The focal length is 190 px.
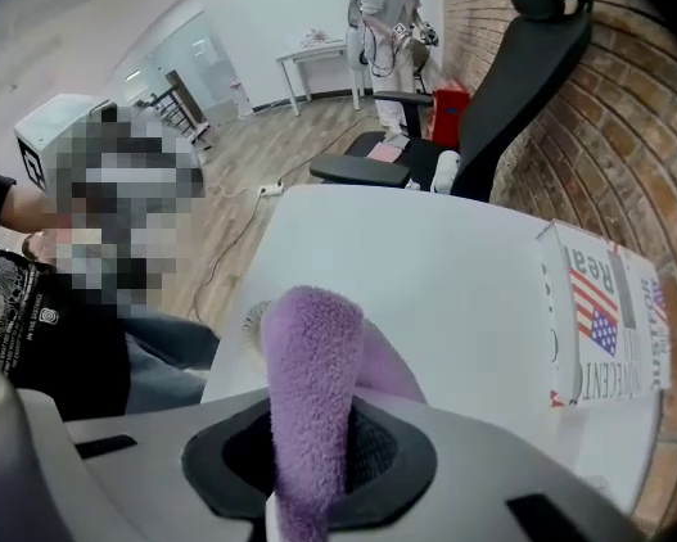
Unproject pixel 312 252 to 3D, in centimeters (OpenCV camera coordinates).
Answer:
(-2.7, -2.0, 20.3)

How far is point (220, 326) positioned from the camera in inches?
41.24

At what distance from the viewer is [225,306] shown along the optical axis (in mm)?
1105

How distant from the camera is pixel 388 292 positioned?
0.173m

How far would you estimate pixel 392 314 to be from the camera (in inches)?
6.47

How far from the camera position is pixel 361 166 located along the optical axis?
1.455 feet

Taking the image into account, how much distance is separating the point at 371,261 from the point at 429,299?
0.064m

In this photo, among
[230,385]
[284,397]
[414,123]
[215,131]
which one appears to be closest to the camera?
[284,397]

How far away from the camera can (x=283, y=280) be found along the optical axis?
0.192 meters

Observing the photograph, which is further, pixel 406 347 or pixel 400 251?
pixel 400 251

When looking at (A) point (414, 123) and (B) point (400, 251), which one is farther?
(A) point (414, 123)

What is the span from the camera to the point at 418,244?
0.191m

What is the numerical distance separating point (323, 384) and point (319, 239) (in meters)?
0.166

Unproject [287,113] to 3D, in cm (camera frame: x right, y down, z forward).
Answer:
(-66.3, -226.2, 231.7)

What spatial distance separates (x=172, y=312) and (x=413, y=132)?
189.0cm

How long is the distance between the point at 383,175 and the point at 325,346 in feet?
1.442

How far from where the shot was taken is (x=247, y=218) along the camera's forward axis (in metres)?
1.417

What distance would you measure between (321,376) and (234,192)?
2006 mm

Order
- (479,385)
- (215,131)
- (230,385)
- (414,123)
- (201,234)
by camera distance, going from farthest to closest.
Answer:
(215,131), (201,234), (414,123), (230,385), (479,385)

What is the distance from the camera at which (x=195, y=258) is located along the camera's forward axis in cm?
133.6

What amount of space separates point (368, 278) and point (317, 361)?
0.125 meters

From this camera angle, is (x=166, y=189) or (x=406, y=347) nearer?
(x=166, y=189)

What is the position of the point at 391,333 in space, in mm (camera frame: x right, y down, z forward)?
(45, 52, 157)
